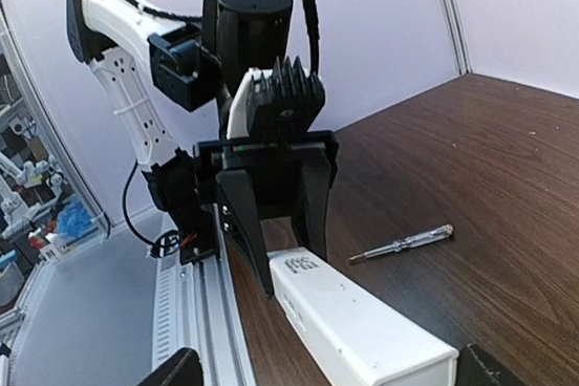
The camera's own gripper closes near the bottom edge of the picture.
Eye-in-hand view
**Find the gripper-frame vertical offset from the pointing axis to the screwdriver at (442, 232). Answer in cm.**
down: 13.0

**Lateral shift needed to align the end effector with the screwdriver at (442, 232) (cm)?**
right: 13.7

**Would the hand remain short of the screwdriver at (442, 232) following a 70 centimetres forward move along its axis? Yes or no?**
No.

